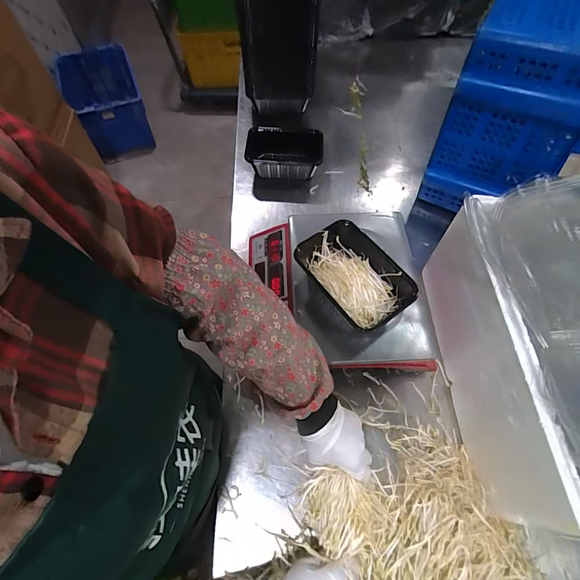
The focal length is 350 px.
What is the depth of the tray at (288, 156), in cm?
84.7
